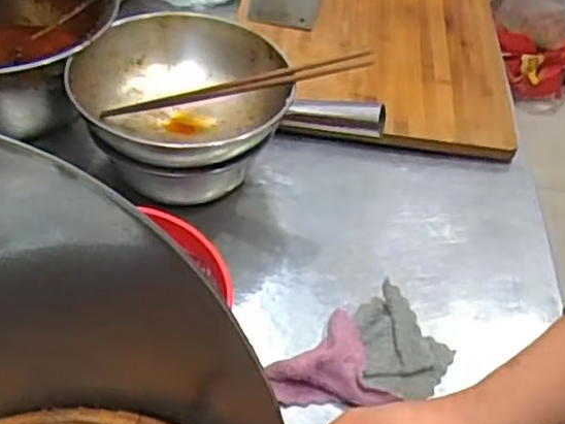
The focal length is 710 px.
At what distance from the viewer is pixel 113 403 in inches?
21.05

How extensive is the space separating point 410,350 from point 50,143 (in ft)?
1.566

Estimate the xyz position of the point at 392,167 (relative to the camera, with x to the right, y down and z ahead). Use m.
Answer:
(0.130, -0.054, 0.863)

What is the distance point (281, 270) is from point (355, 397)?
0.157 metres

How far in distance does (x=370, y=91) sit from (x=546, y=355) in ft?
1.757

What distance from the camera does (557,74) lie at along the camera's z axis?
222.8 cm

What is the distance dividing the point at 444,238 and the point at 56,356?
43.4cm

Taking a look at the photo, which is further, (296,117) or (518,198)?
(518,198)

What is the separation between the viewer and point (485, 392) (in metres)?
0.426

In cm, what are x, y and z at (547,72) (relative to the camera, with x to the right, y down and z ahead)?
(80.3, -42.5, 220.8)

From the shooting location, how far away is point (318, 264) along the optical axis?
74.4 centimetres

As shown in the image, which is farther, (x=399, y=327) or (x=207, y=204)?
(x=207, y=204)

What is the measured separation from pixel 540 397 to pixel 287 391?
0.882 feet

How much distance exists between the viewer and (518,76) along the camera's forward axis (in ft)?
7.109

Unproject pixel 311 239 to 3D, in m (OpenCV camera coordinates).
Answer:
(0.030, 0.029, 0.761)

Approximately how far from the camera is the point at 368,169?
858 mm

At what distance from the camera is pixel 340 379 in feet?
2.077

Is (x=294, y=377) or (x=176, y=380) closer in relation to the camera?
(x=176, y=380)

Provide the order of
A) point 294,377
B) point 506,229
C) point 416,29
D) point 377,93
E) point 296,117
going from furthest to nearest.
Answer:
point 416,29 > point 377,93 > point 506,229 > point 296,117 > point 294,377

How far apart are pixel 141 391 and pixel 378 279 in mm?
297

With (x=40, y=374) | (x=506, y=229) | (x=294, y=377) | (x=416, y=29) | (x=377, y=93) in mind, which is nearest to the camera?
(x=40, y=374)

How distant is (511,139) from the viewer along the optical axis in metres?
0.883

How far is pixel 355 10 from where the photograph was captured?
1065mm
